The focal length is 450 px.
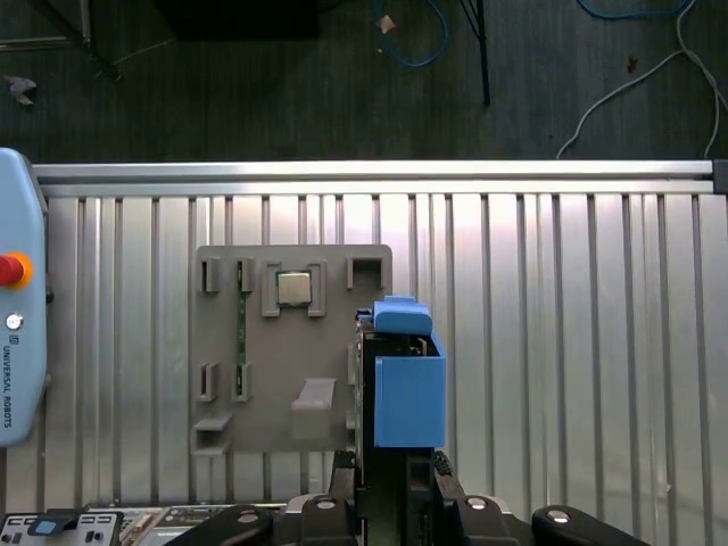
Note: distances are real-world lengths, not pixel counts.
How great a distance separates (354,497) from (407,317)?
0.051 meters

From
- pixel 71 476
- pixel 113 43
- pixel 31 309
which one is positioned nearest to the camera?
pixel 31 309

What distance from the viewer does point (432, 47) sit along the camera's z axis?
4.344 ft

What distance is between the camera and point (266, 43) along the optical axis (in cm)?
130.8

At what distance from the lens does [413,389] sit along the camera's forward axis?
0.122 meters

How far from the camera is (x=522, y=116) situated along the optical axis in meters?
1.328

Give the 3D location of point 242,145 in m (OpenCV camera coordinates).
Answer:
(-0.350, -0.383, 1.291)

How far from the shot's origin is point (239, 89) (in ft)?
4.263

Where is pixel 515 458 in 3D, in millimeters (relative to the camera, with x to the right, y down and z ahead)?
(162, 194, 480)

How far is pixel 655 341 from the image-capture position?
48.8cm

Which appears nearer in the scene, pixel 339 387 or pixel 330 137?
pixel 339 387

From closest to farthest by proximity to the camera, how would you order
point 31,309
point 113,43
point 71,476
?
point 31,309 → point 71,476 → point 113,43

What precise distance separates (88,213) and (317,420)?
34.4 centimetres

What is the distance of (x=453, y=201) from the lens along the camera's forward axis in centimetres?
48.9

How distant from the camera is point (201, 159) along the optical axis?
1287mm

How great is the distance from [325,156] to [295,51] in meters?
0.326

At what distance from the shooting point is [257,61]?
4.281 feet

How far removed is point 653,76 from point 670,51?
9.6 cm

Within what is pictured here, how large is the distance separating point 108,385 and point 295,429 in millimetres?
261

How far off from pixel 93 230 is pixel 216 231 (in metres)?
0.131

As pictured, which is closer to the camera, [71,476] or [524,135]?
[71,476]

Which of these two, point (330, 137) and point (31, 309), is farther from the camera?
point (330, 137)

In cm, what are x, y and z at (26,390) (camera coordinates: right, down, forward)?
(-32.9, 11.0, 43.3)
